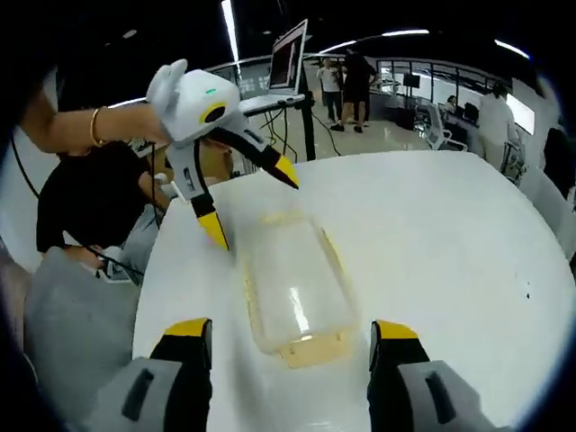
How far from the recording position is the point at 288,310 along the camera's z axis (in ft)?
0.59

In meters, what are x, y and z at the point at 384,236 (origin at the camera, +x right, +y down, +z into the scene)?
(0.131, 0.009, 0.238)

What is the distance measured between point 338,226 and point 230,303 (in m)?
0.17

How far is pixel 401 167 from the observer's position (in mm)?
381

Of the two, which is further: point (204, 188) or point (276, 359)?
point (204, 188)

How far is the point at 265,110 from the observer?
40.8 centimetres

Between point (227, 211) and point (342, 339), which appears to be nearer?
point (342, 339)

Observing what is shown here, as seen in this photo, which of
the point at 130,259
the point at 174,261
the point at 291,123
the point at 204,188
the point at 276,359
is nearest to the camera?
the point at 276,359

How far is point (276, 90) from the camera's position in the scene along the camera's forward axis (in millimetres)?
489

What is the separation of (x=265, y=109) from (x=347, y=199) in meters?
0.32

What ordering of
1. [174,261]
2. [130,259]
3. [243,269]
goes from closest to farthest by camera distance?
1. [243,269]
2. [174,261]
3. [130,259]

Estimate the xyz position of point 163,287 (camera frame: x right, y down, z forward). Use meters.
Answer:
(-0.176, 0.081, 0.214)

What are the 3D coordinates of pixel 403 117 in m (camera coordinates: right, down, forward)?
(2.568, -2.540, 3.140)

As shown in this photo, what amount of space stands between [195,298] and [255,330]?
0.09m

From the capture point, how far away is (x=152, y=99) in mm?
104

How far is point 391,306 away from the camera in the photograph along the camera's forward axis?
0.549 ft

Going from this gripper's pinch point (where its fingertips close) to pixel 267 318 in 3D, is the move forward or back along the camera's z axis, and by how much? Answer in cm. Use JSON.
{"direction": "forward", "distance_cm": 5.0}

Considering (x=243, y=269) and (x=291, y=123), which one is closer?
(x=243, y=269)

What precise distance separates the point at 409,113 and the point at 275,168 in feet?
15.09

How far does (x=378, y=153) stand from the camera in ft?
1.46

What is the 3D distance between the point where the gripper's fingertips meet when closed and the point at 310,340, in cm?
5.7

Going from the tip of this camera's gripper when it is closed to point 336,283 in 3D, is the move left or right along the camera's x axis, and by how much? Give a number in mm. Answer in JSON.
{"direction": "right", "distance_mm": 40}

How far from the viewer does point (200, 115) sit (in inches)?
5.06

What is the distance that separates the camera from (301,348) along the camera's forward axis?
0.493ft

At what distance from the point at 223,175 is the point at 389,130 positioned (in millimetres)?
3273

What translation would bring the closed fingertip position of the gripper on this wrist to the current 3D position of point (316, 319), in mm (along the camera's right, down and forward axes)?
(15, 33, 44)

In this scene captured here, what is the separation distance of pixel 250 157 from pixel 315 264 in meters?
0.15
